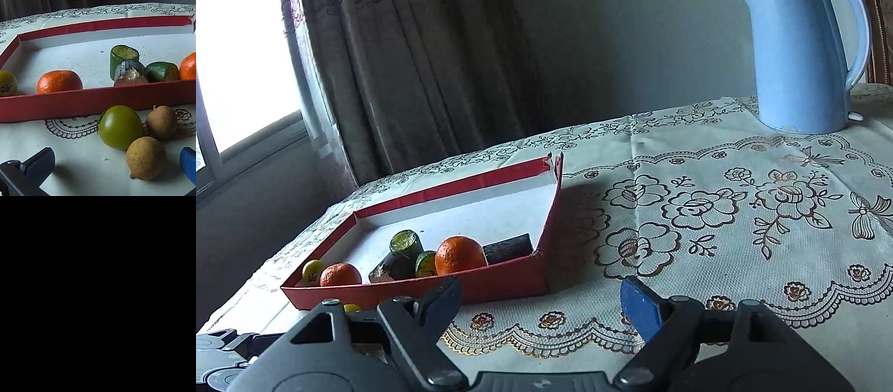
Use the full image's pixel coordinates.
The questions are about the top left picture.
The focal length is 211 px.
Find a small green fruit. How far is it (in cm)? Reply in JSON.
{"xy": [4, 82], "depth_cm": 21.0}
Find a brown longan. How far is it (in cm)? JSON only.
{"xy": [146, 158], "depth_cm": 13.3}
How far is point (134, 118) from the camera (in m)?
0.157
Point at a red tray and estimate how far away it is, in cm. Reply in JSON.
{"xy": [95, 101], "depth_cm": 18.7}
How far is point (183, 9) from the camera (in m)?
0.523
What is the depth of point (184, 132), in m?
0.177
